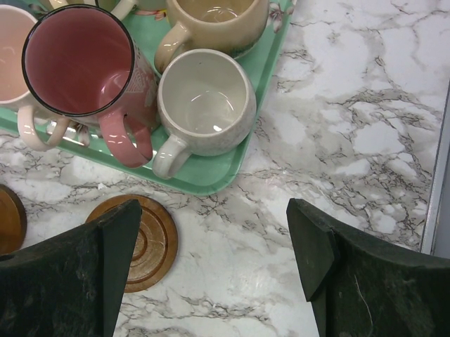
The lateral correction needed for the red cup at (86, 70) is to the left.
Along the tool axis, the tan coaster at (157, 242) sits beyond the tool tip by 0.05 m.
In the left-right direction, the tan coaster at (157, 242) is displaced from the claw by 0.07 m to the left.
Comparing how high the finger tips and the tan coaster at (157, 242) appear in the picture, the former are higher.
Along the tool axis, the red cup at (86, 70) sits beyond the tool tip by 0.16 m.
